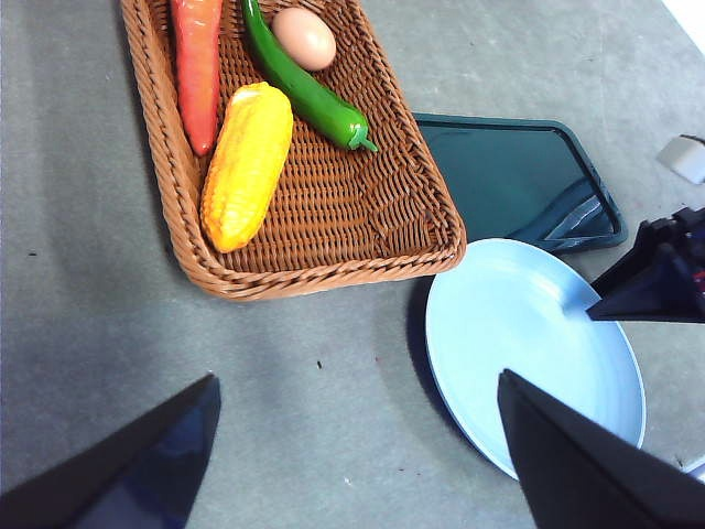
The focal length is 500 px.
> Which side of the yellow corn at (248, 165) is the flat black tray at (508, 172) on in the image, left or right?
Right
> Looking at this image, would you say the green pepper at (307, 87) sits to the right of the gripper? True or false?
False
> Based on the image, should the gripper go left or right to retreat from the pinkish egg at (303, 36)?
Right
